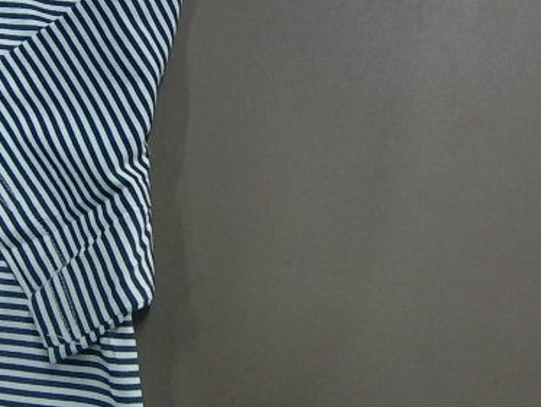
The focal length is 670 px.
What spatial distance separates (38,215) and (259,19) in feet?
0.535

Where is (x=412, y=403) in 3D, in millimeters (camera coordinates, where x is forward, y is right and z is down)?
(351, 73, 103)

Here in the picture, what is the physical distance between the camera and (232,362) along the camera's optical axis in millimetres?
354

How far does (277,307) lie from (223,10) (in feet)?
0.550

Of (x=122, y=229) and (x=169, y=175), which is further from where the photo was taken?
(x=169, y=175)

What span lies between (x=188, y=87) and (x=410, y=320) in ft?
0.570

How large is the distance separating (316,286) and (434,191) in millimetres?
81

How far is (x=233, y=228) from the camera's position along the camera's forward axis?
362mm

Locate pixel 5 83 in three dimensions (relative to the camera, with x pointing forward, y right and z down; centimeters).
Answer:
(36.8, -14.8, -6.7)

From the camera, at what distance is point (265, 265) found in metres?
0.359

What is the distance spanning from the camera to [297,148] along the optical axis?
1.197ft

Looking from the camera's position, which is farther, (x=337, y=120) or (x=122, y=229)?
(x=337, y=120)

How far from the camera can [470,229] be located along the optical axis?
0.359 m

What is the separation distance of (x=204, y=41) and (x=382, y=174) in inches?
4.87

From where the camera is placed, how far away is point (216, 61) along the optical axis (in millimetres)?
372

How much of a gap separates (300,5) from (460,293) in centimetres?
18.0

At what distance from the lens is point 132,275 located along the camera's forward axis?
339 millimetres

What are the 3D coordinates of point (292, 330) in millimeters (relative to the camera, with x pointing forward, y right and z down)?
(355, 12, 67)

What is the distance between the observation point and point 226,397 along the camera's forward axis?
1.157 ft

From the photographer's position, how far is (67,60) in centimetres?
36.6
